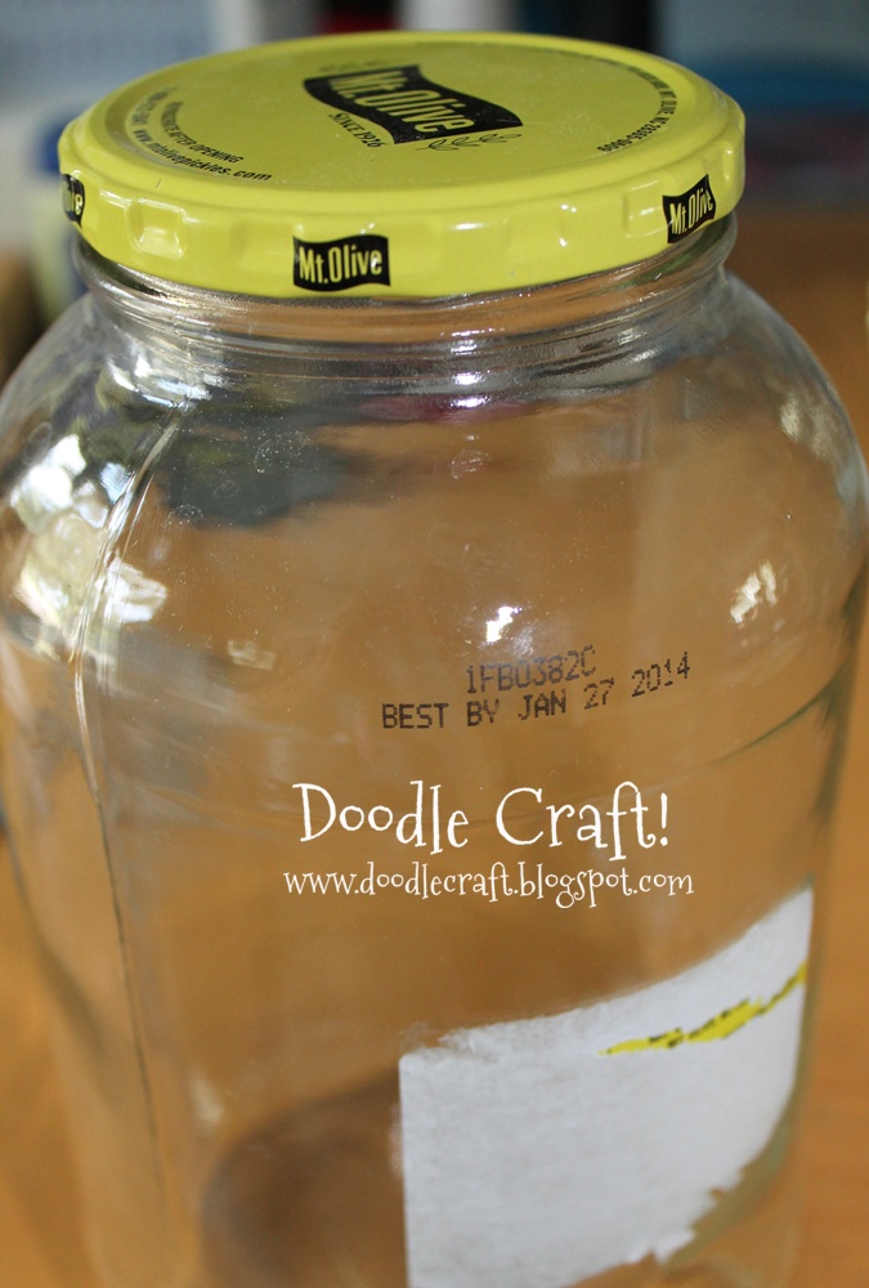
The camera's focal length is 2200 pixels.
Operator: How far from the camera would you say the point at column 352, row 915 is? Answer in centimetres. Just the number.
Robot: 41.4
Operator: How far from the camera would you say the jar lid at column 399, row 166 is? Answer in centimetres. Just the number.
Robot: 35.9
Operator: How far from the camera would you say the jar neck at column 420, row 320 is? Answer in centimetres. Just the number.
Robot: 36.4
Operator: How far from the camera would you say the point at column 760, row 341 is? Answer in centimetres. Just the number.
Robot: 42.2
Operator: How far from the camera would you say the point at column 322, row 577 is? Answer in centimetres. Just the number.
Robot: 38.2
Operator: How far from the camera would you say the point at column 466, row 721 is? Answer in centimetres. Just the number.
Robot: 39.1
